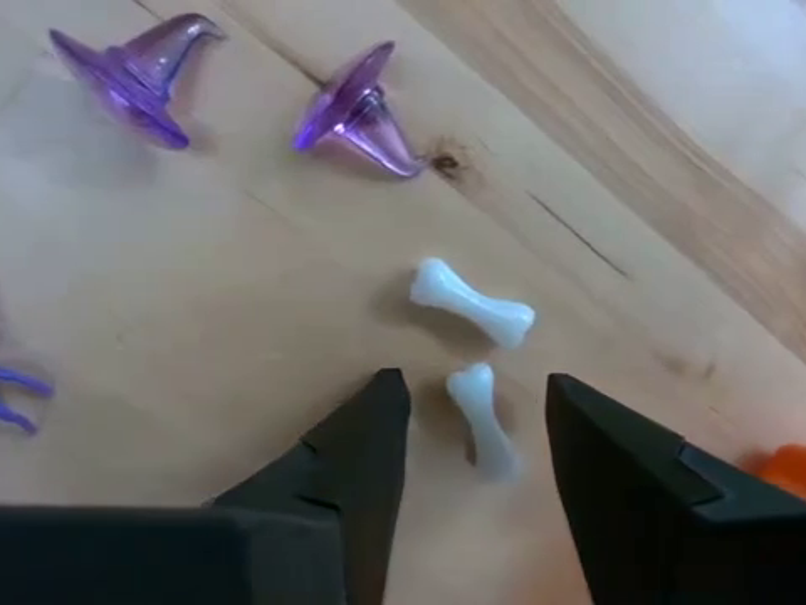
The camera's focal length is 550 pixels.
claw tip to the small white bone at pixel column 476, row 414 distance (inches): 0.1
